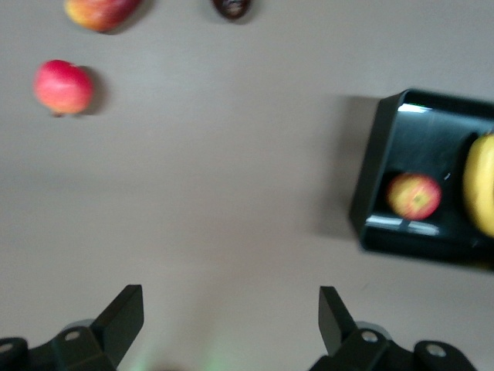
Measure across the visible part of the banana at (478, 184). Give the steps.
Actual size ≈ 15.3 cm
Edges: (478, 138), (478, 228)
Apparent size = 228 − 138 = 90 px
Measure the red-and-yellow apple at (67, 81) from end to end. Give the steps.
Actual size ≈ 7.7 cm
Edges: (45, 104), (81, 68)
Apparent size = √((81 − 45)² + (104 − 68)²) = 51 px
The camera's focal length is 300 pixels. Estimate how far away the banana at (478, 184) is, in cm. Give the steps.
Distance = focal length × actual size / apparent size = 300 × 15.3 / 90 = 51.0 cm
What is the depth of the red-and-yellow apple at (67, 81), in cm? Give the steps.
Distance = focal length × actual size / apparent size = 300 × 7.7 / 51 = 45.3 cm
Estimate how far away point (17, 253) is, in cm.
60.0
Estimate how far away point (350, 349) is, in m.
0.097
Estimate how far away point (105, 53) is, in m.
0.490
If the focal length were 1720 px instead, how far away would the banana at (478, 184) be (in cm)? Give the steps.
Distance = focal length × actual size / apparent size = 1720 × 15.3 / 90 = 292.4 cm
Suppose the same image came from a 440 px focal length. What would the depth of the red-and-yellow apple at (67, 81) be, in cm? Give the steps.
Distance = focal length × actual size / apparent size = 440 × 7.7 / 51 = 66.4 cm
